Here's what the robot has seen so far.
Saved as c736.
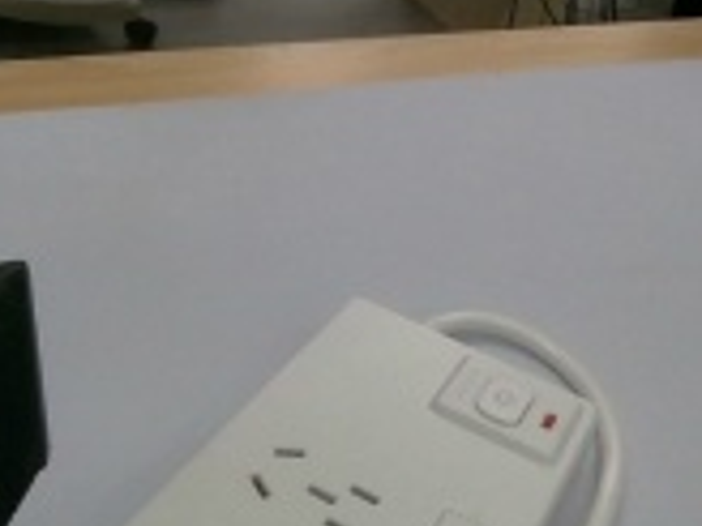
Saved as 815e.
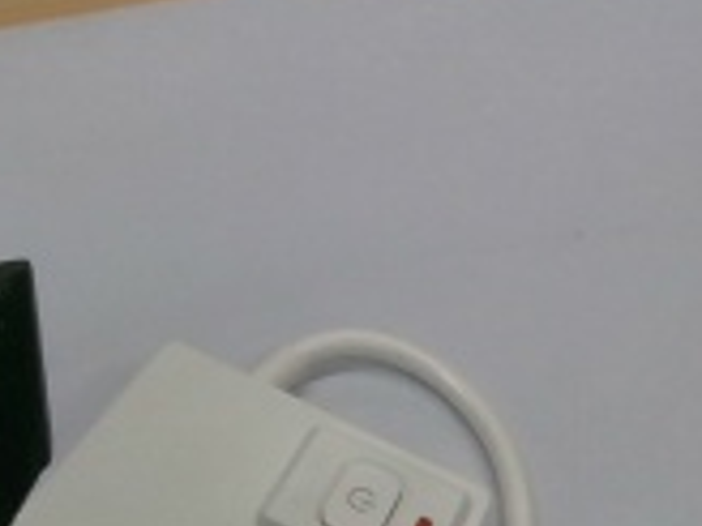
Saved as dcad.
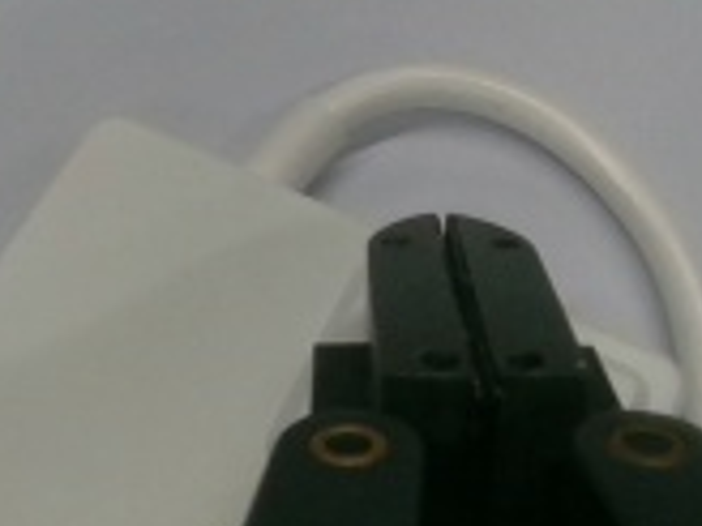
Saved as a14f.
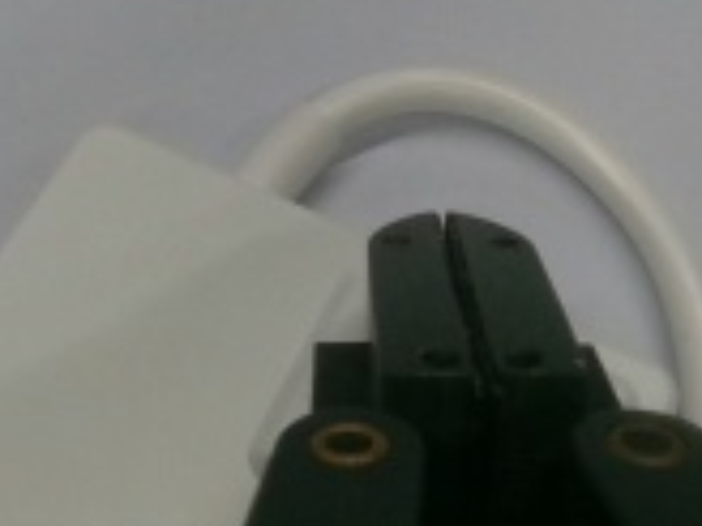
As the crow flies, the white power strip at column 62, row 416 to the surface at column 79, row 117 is 0.064m.
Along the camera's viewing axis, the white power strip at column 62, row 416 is 0.111m out.
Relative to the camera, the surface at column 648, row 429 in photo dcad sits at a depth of 0.076m.
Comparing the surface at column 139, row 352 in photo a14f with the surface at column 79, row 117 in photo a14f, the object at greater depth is the surface at column 79, row 117 in photo a14f.
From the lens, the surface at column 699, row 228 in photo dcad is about 0.149m away.
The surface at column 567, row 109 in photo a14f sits 0.155m from the camera.
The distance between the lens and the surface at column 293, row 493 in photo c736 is 0.236m.
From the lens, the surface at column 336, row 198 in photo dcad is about 0.150m away.
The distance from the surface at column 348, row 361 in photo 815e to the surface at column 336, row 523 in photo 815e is 0.067m.
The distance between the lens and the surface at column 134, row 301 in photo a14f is 0.117m.
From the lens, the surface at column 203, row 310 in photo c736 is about 0.326m away.
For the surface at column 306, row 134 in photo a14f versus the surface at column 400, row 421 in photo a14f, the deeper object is the surface at column 306, row 134 in photo a14f.
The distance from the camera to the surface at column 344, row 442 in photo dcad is 0.075m.
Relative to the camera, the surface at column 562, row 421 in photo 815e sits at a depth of 0.246m.
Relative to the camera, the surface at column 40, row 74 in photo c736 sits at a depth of 0.491m.
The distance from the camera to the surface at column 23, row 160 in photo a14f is 0.154m.
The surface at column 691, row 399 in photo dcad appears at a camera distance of 0.133m.
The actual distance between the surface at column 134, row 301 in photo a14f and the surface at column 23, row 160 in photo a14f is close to 0.051m.
